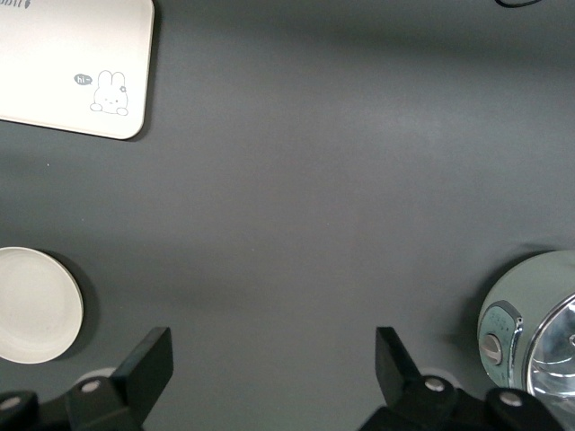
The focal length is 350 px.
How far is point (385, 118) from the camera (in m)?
0.513
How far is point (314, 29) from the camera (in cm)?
50.1
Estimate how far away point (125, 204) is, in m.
0.555
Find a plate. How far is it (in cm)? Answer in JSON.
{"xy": [40, 296], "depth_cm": 58.1}
